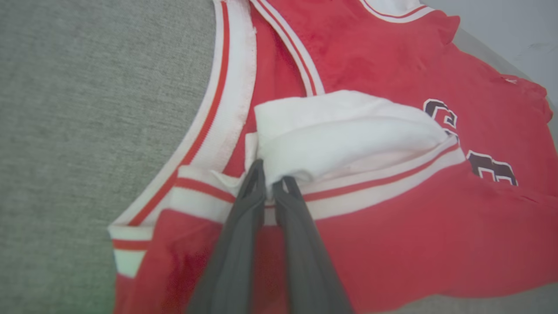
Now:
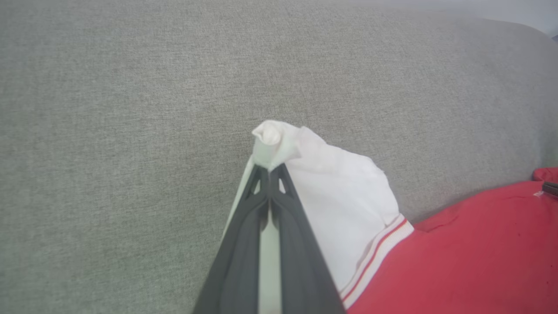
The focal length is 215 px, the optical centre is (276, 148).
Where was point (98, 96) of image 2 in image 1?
out of view
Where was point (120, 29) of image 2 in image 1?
out of view
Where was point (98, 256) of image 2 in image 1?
out of view
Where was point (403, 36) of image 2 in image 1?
out of view
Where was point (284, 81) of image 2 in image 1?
out of view
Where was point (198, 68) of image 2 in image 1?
out of view
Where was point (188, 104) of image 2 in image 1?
out of view
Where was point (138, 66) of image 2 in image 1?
out of view
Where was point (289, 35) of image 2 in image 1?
out of view
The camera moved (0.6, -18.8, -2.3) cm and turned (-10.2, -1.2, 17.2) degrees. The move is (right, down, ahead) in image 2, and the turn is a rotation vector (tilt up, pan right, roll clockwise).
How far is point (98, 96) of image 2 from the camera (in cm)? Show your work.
Match in image 1: out of view, so can't triangulate
Depth ~ 16.2 cm
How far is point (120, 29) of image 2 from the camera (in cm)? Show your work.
Match in image 1: out of view, so can't triangulate
Depth ~ 18.5 cm
